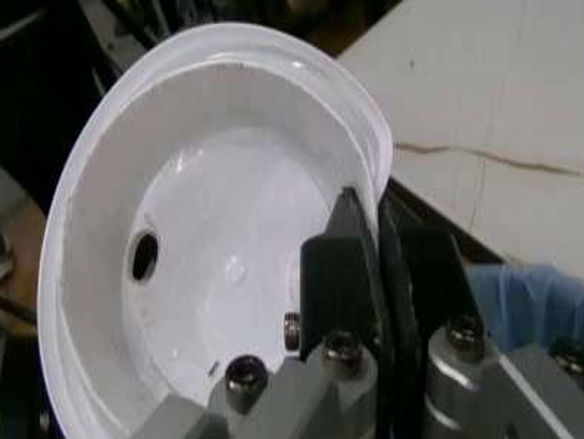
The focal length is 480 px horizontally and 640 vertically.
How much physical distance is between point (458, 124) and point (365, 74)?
125 mm

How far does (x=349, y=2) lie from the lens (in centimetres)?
218.9

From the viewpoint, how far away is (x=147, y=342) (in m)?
0.174

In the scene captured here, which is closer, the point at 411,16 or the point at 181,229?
the point at 181,229

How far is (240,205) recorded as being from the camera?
17.8 cm

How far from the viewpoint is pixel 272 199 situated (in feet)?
0.576

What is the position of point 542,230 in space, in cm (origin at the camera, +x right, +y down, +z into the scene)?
(16.1, 0.5, 29.8)

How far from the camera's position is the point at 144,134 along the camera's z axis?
0.175 meters

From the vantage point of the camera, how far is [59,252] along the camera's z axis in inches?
6.42

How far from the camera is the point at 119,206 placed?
0.177 meters

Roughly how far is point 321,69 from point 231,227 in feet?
0.178

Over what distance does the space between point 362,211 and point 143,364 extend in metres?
0.089

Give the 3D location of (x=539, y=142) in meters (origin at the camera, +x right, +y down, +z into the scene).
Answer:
(0.182, -0.043, 0.342)

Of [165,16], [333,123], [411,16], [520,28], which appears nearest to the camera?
[333,123]

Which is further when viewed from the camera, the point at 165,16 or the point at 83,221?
the point at 165,16

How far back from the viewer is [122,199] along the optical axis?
177 mm

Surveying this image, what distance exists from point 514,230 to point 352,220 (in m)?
0.219

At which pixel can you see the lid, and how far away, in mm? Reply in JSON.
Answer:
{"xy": [203, 286], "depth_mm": 178}
